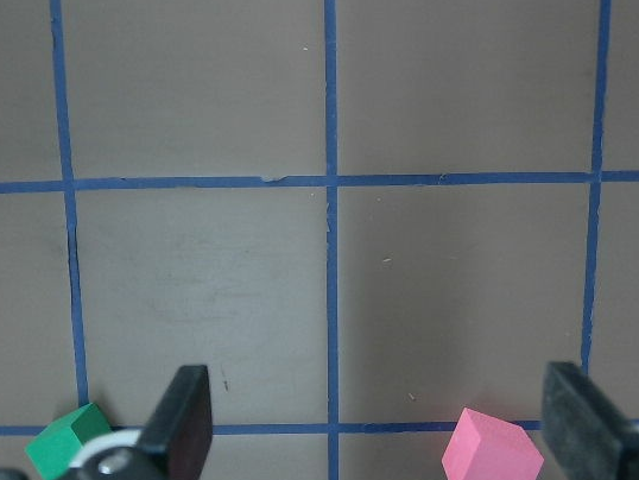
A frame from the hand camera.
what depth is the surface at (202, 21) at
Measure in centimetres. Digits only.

48.2

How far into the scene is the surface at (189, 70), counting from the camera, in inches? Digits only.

19.2

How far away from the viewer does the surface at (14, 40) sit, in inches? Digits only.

19.3

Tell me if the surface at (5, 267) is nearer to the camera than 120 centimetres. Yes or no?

Yes

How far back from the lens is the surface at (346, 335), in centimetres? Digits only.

51.8

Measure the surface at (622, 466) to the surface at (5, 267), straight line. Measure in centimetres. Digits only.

54.1

